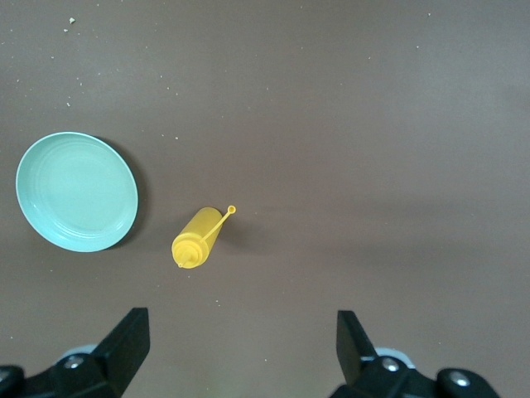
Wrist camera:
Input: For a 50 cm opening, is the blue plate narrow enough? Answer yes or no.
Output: yes
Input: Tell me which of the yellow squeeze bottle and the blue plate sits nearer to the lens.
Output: yellow squeeze bottle
